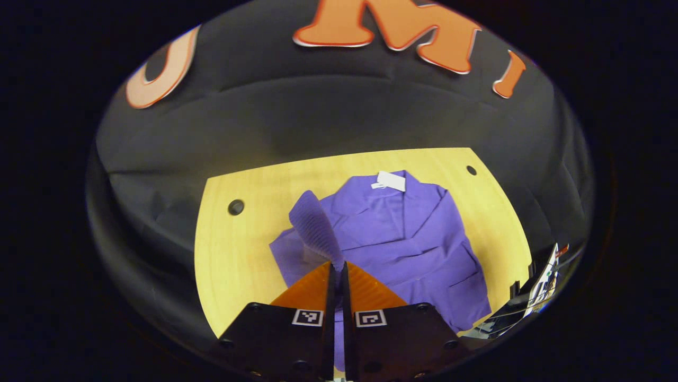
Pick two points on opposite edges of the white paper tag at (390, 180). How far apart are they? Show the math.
Physical span ≈ 9.1 cm
Opposite edges: (377, 176), (405, 185)
Span in the image = √((405 − 377)² + (185 − 176)²) = 29 px
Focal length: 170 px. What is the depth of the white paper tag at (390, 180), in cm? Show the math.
Depth = focal length × physical span / span in the image = 170 × 9.1 / 29 = 53.3 cm
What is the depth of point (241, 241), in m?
0.38
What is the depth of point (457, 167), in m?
0.56
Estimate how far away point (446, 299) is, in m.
0.28
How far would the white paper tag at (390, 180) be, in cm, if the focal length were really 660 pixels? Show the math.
Depth = focal length × physical span / span in the image = 660 × 9.1 / 29 = 207.1 cm
